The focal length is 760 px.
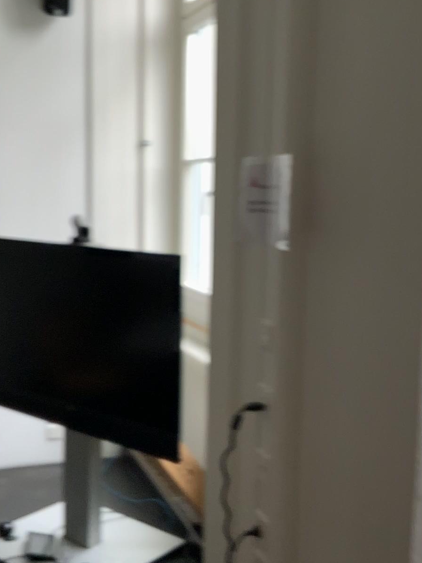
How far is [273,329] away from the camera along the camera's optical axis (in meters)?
2.08

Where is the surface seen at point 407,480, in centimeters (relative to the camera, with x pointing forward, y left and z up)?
(155, -40, -41)

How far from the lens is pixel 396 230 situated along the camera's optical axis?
1.59 m

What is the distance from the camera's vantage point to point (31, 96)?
4.25m

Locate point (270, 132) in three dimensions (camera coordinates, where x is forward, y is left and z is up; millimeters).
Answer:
(2223, -173, 437)

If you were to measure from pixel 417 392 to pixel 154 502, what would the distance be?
2.68 m

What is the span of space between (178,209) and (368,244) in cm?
297

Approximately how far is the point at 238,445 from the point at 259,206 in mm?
800

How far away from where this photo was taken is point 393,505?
1.60 metres

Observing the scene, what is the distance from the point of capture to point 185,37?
4494mm

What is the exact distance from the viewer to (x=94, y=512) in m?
3.64

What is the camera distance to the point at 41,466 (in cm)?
438

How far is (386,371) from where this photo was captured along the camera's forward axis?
163 centimetres

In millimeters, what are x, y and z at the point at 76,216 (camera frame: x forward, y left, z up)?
(4377, 780, 375)

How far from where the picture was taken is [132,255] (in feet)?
10.4

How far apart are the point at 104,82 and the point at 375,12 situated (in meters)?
2.91
